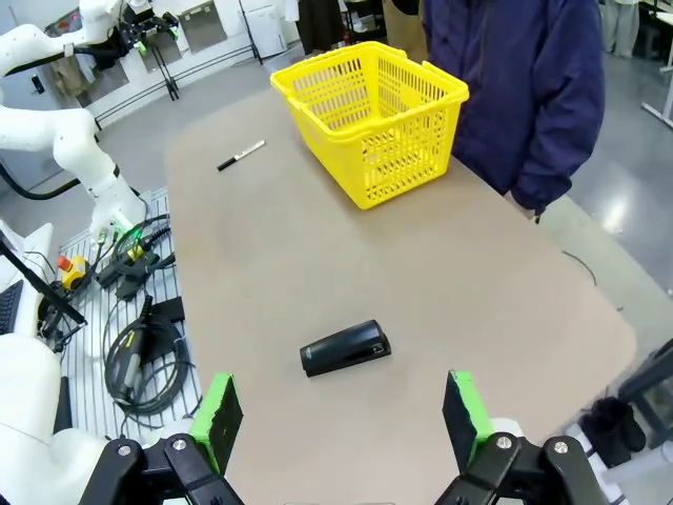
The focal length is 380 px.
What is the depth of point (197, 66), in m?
3.716
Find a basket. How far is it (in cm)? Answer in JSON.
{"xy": [368, 105], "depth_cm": 85.3}
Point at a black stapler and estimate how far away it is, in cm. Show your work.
Position in the image: (346, 350)
Endpoints: (301, 360), (385, 336)
Apparent span = sqrt((385 - 301)**2 + (360 - 336)**2) = 87 px
True span ~ 11.3 cm
Depth = focal length * true span / apparent span = 380 * 11.3 / 87 = 49.4 cm
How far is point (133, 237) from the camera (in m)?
0.991
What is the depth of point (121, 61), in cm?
328.6
